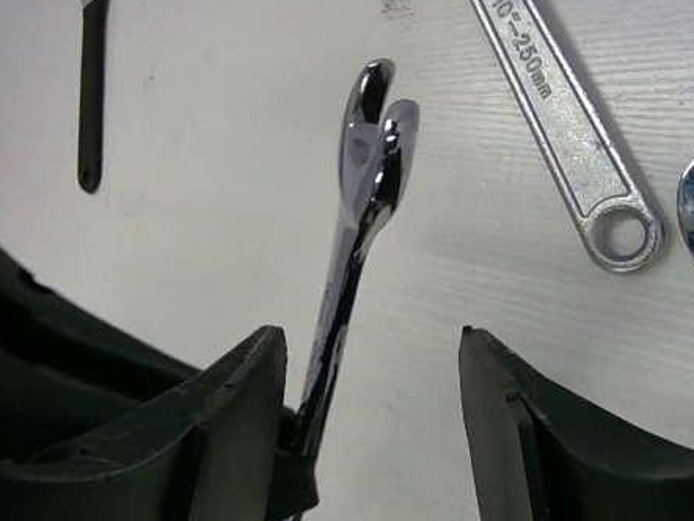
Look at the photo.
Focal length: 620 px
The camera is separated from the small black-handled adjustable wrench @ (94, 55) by 43.4 cm.
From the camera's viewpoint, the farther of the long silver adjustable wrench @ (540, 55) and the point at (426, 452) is the point at (426, 452).
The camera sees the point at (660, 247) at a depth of 19.8 cm.
